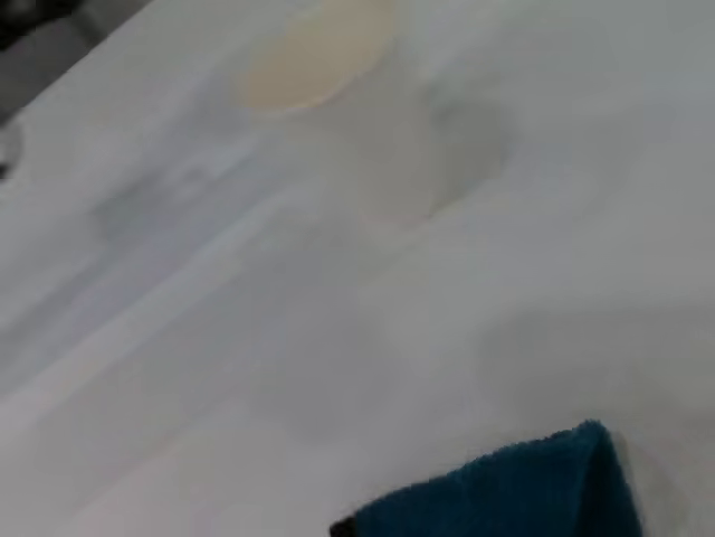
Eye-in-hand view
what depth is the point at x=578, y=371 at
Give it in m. Around 0.242 meters.
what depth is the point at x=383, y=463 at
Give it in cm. Around 25.2 centimeters.
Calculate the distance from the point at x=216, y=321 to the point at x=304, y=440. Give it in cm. Around 9.4 centimeters.
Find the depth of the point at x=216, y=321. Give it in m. Around 0.341 meters.
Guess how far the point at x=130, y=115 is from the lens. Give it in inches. Around 20.9 inches.
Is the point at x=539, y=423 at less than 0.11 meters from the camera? No.
